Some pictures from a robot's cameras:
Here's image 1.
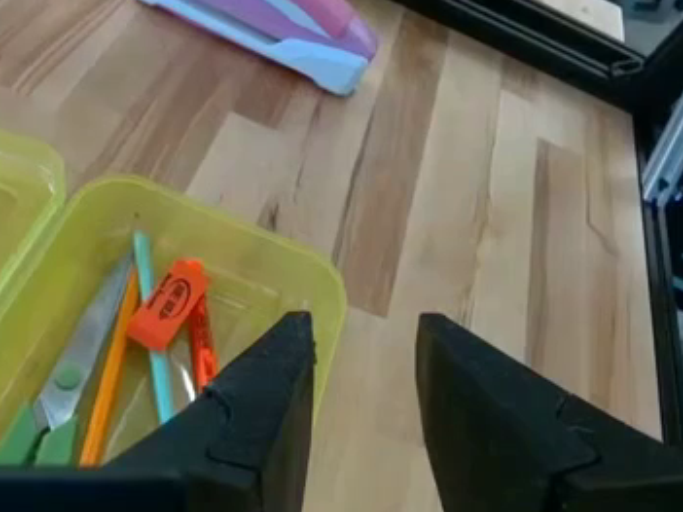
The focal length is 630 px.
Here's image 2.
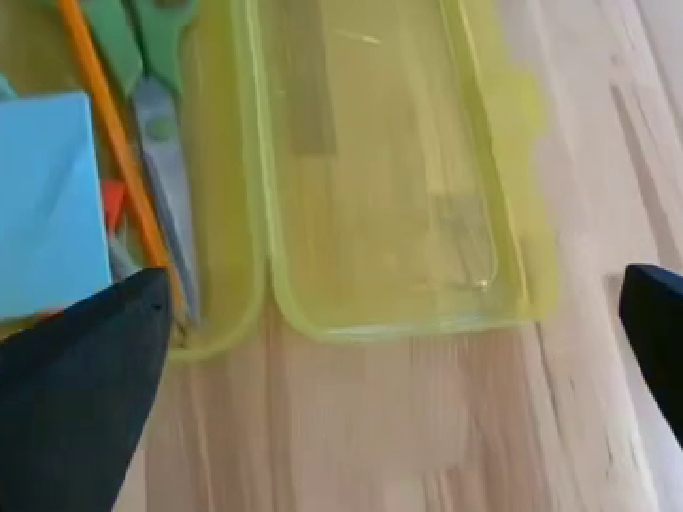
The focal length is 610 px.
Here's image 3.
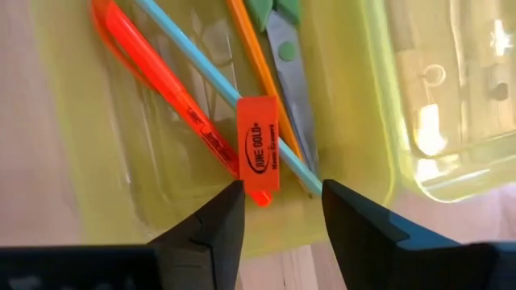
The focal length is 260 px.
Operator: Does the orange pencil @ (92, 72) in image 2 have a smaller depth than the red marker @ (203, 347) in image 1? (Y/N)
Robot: Y
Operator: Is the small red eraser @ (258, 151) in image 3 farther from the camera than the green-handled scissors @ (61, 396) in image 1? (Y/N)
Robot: N
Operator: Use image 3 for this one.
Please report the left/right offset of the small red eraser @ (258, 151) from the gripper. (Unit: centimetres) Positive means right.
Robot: -1.3
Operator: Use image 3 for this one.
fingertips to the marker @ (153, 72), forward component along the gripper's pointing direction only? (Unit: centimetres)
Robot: 3.6
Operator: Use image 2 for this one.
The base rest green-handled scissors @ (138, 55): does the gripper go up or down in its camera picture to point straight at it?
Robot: up
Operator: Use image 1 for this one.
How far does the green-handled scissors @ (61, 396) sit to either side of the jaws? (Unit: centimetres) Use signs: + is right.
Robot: -12.2
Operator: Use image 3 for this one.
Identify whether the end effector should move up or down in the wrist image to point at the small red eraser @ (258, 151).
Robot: up
